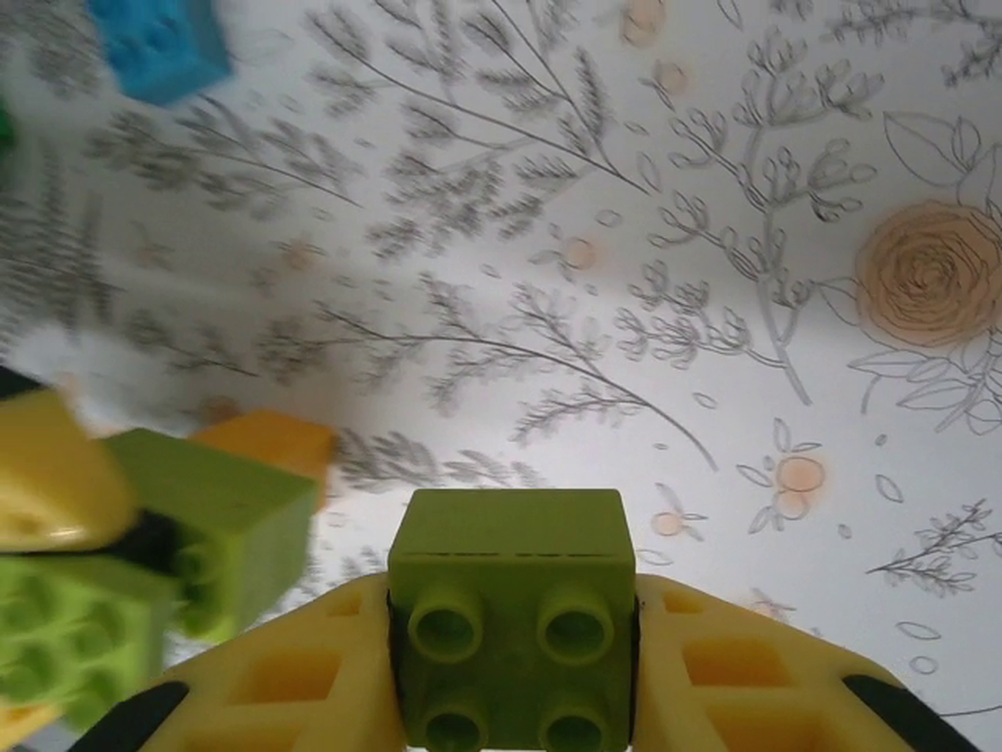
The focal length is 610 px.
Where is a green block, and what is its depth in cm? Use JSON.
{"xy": [512, 641], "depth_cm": 7.8}
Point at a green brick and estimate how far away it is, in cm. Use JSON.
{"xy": [85, 619], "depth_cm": 11.7}
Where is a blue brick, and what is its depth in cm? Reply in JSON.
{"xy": [165, 47], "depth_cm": 18.6}
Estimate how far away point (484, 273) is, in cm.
19.5
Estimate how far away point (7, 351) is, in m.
0.249
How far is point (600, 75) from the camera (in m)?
0.176
